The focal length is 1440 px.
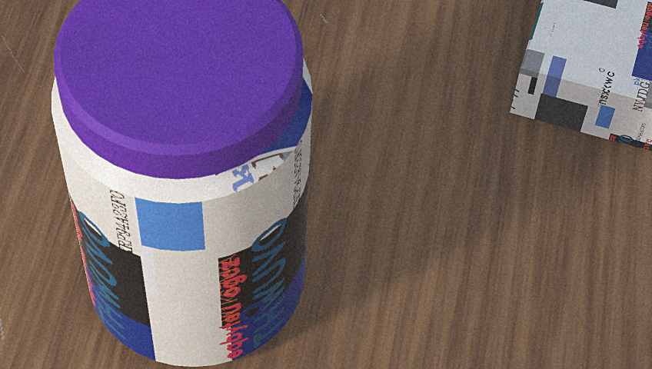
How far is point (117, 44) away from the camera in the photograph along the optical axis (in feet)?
1.262

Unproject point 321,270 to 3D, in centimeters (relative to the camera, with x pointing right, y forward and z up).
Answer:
(-0.1, 49.1, -2.9)

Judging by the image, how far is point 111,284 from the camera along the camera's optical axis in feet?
1.425

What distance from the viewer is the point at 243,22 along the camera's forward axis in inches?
15.37

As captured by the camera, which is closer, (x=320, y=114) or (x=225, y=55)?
(x=225, y=55)

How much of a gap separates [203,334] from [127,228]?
0.199 ft

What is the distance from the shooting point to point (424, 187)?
511 mm

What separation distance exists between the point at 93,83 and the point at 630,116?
215 mm

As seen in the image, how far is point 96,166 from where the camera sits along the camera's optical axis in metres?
0.384

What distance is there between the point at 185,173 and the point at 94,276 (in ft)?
0.271

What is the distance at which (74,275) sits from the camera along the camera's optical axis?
0.486 meters

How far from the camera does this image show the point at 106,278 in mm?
434

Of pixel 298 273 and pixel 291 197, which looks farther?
pixel 298 273

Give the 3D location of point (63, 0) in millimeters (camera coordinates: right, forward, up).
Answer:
(-101, 553, 71)

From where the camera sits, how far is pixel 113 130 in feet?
1.211

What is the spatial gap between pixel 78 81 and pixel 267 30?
0.053 m

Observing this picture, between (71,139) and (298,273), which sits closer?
(71,139)
